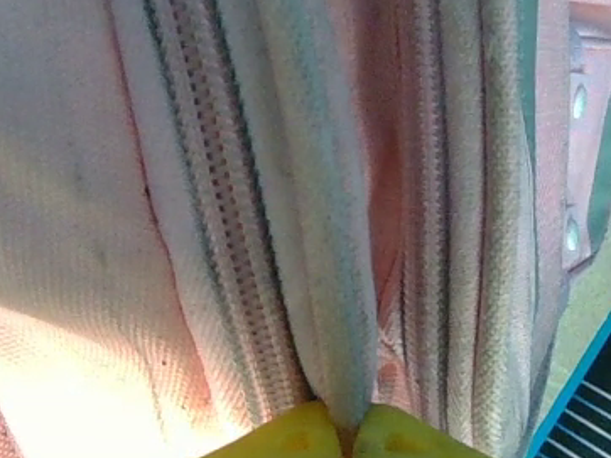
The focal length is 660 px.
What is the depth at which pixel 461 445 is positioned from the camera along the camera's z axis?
77mm

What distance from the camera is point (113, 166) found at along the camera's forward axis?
81mm

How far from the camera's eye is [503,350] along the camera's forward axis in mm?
92

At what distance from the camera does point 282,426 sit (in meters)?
0.08

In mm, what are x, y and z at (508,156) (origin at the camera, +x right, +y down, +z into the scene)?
(25, -9, 80)

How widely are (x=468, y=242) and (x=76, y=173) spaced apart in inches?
1.98

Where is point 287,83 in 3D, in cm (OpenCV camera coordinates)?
(-0.2, -1.5, 6.8)

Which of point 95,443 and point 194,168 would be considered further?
point 95,443

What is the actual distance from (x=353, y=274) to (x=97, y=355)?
0.04m

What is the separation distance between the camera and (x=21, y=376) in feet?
0.32

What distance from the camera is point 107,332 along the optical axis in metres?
0.09

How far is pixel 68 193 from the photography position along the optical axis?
82 millimetres

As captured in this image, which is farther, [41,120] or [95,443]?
[95,443]

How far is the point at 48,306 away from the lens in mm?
86

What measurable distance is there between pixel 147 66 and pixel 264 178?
1.9 centimetres

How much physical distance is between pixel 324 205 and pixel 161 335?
3.3 centimetres

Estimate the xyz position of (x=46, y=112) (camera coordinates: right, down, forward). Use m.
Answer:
(-0.031, -0.014, 0.079)

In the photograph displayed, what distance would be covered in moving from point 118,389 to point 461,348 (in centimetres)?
4.9

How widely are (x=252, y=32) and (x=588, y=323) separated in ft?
2.12

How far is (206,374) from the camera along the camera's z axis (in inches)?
3.45
